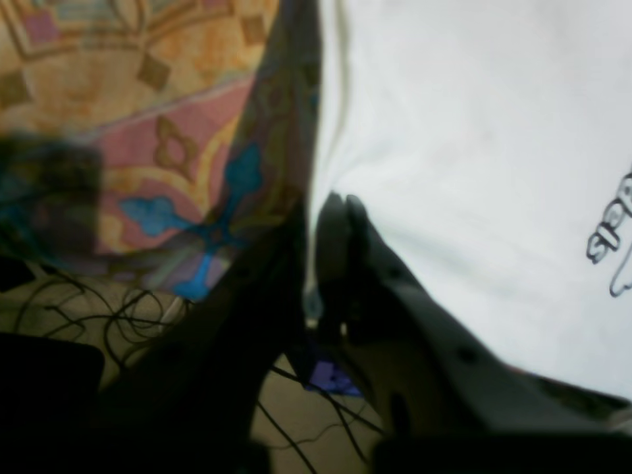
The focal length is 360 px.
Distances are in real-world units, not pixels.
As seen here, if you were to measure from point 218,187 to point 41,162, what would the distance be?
0.157ft

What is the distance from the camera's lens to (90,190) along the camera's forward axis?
0.11m

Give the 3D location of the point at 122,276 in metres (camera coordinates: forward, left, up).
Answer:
(0.116, 0.062, -0.013)

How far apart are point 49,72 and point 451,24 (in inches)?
5.23

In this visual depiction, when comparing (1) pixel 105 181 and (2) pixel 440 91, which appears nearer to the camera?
(1) pixel 105 181

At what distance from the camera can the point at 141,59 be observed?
4.04 inches

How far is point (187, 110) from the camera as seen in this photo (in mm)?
110

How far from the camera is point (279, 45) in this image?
4.43 inches

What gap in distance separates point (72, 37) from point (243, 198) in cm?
6.2

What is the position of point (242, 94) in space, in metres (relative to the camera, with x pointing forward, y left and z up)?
(0.115, 0.023, 0.045)

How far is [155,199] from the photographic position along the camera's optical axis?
0.11 m

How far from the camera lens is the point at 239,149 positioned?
11.9 centimetres

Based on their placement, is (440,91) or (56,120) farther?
(440,91)

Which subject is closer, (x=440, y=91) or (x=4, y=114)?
(x=4, y=114)

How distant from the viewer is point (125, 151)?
0.11m

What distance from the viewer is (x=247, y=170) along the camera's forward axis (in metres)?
0.12

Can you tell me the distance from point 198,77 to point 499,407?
112mm

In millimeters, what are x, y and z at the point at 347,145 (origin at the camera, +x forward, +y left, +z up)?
(121, -11, 31)

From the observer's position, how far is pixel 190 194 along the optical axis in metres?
0.12

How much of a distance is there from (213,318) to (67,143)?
71 millimetres
